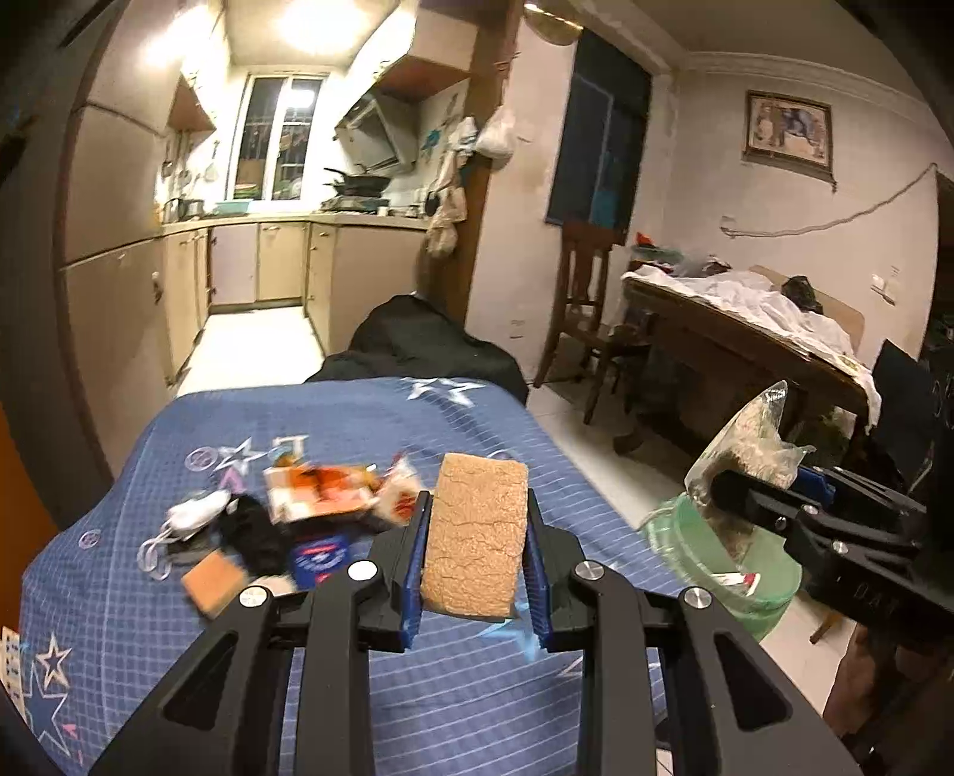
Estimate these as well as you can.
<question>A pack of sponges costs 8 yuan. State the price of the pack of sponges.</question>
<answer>The pack of sponges costs 8 yuan.</answer>
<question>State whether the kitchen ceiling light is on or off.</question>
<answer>The kitchen ceiling light is on.</answer>
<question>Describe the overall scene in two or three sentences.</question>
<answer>A home interior is seen from behind a black gripper, with a blue star-patterned cloth in front covered in small items. A lit kitchen with pale cabinets and a window is at the back left. On the right are a wooden chair, a cluttered dark wooden table and a framed picture on the wall.</answer>
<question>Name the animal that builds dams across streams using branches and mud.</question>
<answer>The beaver.</answer>
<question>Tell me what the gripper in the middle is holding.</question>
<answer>It is holding a tan rectangular block with a cracked, sponge-like surface.</answer>
